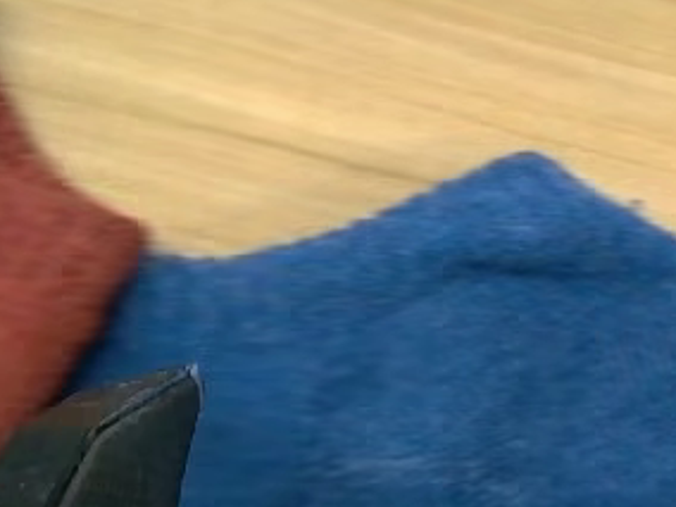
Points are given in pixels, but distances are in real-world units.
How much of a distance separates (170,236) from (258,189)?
0.66 inches

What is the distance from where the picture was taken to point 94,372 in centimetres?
13.9

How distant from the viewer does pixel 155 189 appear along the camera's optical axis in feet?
0.528

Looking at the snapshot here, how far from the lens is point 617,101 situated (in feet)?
0.559

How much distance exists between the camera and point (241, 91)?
0.173 m

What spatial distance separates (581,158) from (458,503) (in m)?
0.072

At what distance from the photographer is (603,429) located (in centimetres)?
12.3

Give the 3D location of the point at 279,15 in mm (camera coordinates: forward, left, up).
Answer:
(183, 11, 46)

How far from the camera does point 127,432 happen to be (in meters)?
0.084

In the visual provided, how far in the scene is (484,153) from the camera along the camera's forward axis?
16.3cm

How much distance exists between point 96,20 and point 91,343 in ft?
0.231

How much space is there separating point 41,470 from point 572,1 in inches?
5.80

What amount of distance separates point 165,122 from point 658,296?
9.0 centimetres

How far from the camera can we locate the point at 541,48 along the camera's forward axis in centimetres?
17.8

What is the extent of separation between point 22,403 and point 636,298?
89mm

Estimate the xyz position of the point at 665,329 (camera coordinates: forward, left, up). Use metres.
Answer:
(0.131, -0.048, -0.011)

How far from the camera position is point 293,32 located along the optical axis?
0.181 meters

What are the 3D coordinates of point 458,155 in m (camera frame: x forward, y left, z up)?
(0.163, -0.021, 0.017)
